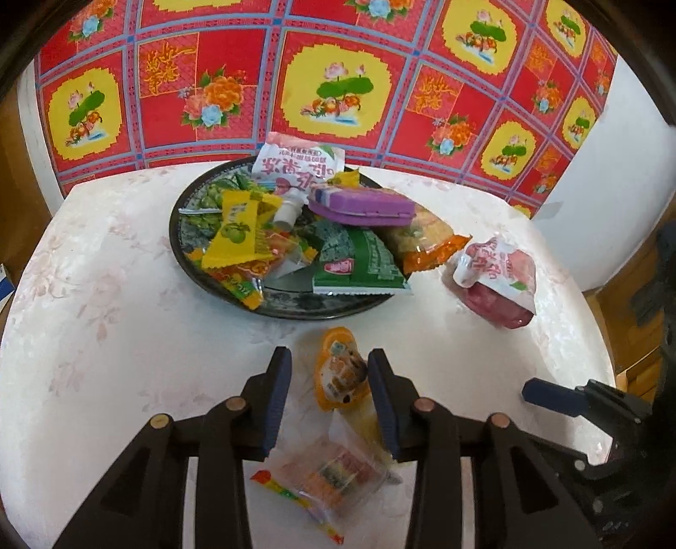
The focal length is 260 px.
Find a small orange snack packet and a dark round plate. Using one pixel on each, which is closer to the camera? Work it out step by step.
Small orange snack packet: pixel (341, 384), depth: about 10.8 cm
Dark round plate: pixel (290, 298), depth: about 14.1 cm
Comparison: 10.8 < 14.1
Closer: small orange snack packet
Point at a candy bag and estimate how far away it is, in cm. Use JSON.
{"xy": [494, 275], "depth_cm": 16.2}
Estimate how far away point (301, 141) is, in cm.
18.6
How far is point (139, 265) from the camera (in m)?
0.140
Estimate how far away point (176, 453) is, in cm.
5.8
